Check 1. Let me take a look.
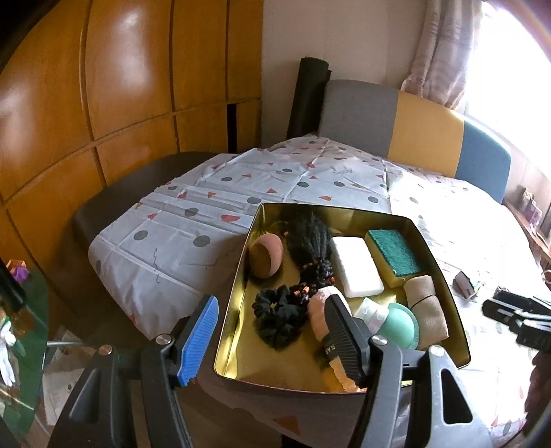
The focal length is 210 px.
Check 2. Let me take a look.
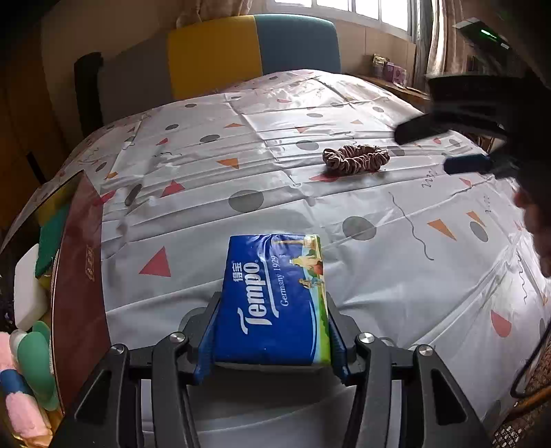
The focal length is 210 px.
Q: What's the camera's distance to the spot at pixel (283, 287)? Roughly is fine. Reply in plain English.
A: Estimated at 10 cm.
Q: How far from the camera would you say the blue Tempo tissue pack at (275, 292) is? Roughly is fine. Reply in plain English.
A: 10 cm from the camera.
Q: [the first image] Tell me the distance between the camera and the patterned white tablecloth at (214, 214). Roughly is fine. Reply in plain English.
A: Around 41 cm.
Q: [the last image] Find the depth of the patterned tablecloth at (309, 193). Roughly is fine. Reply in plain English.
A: Approximately 19 cm.
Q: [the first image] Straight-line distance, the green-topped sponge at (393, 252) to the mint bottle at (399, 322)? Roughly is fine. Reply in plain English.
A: Best guess: 12 cm.
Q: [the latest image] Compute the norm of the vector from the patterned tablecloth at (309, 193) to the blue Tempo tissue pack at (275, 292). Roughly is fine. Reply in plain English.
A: About 12 cm apart.
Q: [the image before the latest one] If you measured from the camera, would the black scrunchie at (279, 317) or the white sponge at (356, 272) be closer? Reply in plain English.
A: The black scrunchie sits closer.
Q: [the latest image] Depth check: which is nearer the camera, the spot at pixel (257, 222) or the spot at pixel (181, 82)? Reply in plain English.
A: The spot at pixel (257, 222) is the nearer one.
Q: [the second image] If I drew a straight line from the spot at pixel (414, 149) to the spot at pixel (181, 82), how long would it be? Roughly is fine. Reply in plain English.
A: I'd say 86 cm.
